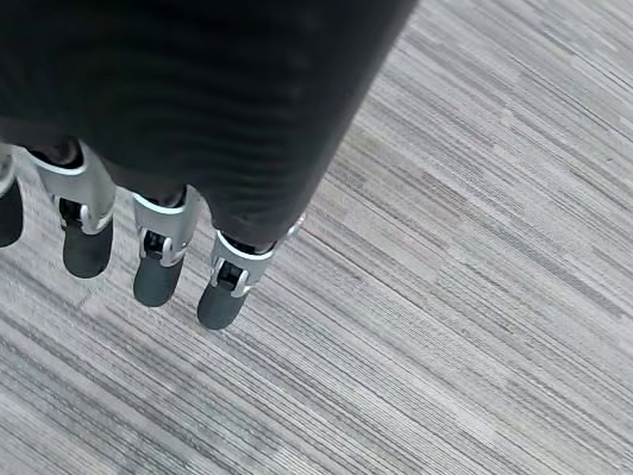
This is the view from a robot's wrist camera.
Given the surface at <574, 364> and the surface at <245, 50>, the farther one from the lens is the surface at <574, 364>.
The camera sees the surface at <105, 226> at a depth of 0.130 metres.
In this photo, of the surface at <259, 213> and the surface at <508, 345>, the one closer to the camera is the surface at <259, 213>.
The distance from the surface at <259, 213> to the surface at <508, 345> is 0.669 metres.
The z-distance from the camera to the surface at <62, 183> is 0.098 metres.
The depth of the surface at <12, 172> is 0.104 metres.
